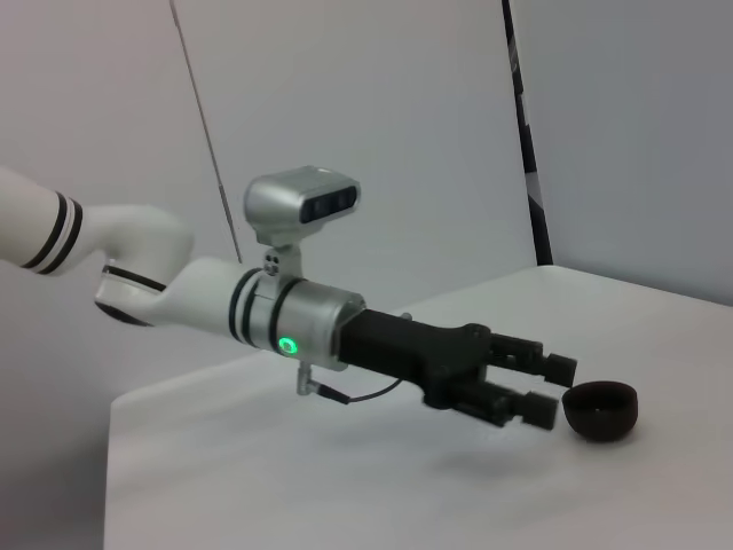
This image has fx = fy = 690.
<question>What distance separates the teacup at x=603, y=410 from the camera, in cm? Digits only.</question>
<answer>50</answer>
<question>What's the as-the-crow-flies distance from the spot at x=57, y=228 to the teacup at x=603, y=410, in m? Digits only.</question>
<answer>0.41</answer>
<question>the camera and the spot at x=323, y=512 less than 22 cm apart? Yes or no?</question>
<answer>No.</answer>
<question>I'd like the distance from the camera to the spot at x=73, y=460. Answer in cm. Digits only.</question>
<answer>79</answer>
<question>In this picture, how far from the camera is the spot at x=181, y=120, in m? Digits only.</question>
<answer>0.76</answer>
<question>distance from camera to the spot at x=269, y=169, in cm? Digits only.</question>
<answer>81</answer>
